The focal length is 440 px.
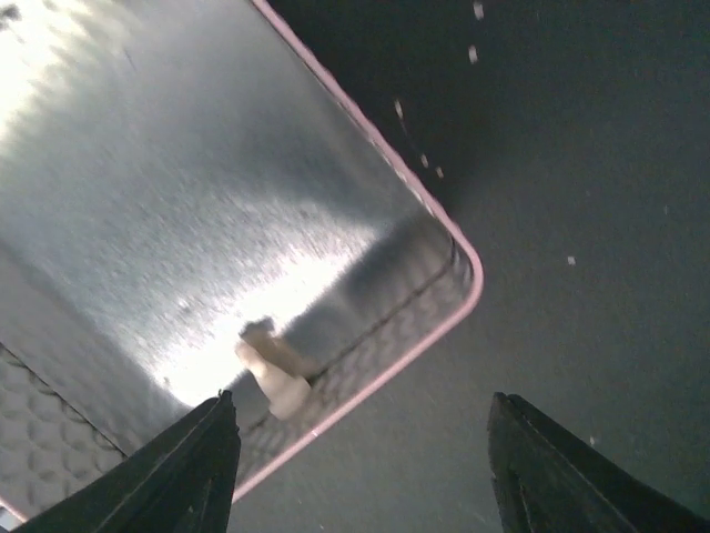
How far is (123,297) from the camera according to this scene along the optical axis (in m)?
0.174

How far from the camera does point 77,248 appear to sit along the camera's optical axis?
170 millimetres

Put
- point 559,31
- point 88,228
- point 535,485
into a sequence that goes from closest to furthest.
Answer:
point 535,485 < point 559,31 < point 88,228

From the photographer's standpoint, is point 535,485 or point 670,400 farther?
point 670,400

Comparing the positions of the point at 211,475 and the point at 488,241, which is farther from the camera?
the point at 488,241

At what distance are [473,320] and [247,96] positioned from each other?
0.390 ft

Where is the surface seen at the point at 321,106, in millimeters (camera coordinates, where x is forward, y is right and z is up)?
(152, -10, 57)

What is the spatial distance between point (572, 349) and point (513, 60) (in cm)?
11.1

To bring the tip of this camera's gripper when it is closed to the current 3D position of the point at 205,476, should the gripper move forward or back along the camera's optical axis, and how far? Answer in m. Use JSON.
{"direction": "back", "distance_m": 0.019}

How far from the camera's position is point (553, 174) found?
0.511 feet

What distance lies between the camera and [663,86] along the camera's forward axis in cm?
14.7

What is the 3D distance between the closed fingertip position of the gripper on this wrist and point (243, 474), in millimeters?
76

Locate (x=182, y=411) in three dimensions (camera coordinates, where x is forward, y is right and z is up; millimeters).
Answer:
(187, -73, -62)

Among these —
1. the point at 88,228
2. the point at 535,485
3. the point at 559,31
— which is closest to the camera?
the point at 535,485

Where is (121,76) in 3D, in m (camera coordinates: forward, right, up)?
(0.154, -0.082, 0.069)

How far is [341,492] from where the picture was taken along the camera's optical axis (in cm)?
19.4

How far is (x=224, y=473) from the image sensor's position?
86 mm

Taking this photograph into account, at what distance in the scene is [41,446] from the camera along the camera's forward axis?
163 mm

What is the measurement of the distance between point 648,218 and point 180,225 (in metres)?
0.175

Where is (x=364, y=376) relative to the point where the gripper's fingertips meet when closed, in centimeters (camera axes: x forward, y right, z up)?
(4.2, 0.2, -0.1)

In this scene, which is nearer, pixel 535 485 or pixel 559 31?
pixel 535 485

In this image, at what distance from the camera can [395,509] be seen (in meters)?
0.195

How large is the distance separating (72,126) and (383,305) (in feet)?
0.440

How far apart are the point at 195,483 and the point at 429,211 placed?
11.8cm

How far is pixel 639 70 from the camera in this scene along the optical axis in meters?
0.146

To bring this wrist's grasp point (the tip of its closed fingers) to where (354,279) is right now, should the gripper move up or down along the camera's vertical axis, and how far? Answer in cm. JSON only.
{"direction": "up", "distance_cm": 2.9}

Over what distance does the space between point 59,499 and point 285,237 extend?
0.125m
